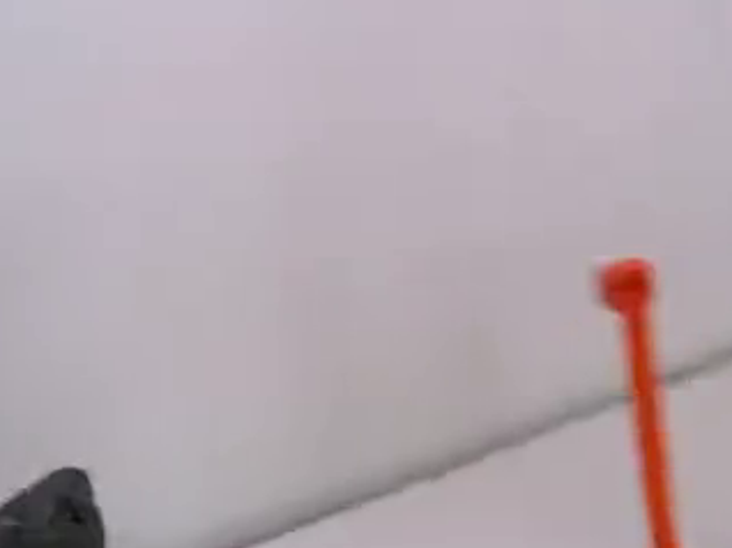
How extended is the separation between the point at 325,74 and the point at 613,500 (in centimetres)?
41.9

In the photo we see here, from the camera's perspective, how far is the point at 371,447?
0.707 metres

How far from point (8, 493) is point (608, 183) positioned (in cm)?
47.8

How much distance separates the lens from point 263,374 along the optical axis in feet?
2.048

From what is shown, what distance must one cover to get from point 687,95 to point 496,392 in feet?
0.963

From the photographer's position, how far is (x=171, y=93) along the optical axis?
0.507m

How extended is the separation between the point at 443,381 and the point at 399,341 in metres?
0.065

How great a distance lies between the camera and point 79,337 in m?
0.546

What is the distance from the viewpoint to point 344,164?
583 millimetres

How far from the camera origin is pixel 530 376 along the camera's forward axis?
0.769m

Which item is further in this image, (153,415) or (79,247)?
(153,415)

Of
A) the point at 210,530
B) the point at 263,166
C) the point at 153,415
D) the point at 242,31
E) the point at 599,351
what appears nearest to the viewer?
the point at 242,31

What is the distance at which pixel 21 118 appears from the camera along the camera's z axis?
47.6 cm

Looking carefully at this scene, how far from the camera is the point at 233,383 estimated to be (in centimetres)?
61.6

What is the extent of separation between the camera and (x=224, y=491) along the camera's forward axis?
651mm

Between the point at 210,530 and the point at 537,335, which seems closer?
the point at 210,530

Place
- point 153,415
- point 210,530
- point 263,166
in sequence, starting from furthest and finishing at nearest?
point 210,530
point 153,415
point 263,166

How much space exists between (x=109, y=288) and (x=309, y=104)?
0.160 metres

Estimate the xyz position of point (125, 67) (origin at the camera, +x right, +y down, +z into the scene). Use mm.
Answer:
(-129, -112, 490)

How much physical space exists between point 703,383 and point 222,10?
2.038 feet

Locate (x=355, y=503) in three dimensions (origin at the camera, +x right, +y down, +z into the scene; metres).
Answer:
(-0.006, 0.174, 0.716)

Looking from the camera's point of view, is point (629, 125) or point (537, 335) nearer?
point (629, 125)

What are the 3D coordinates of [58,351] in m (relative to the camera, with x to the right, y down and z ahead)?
(-0.176, 0.043, 0.543)
